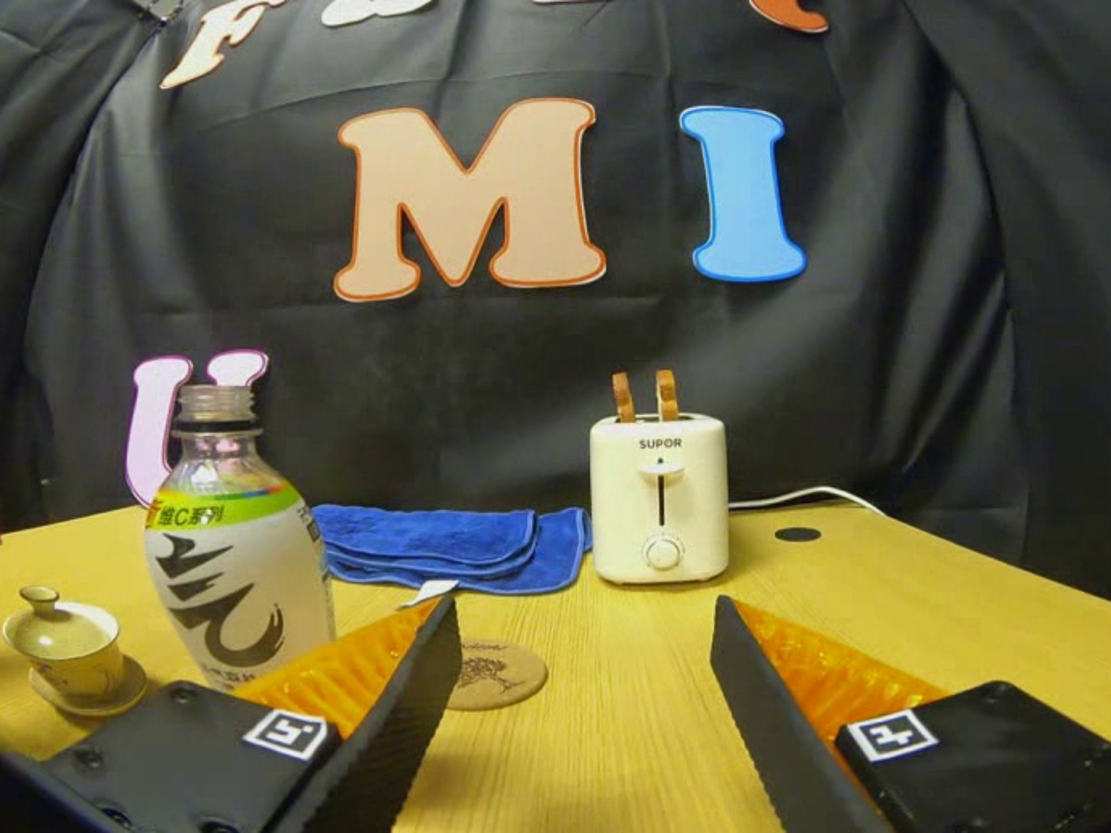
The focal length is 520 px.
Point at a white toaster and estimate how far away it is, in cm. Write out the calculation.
Location: (655, 459)
Opposite edges: (590, 498), (727, 498)
Size in pixels = 727 - 590 = 137 px
Actual size: about 12.8 cm
Depth = focal length * actual size / size in pixels = 520 * 12.8 / 137 = 48.6 cm
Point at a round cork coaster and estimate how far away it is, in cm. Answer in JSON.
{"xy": [499, 668], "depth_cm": 30.3}
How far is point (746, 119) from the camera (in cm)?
67.6
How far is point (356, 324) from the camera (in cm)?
68.3
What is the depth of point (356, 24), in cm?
62.7
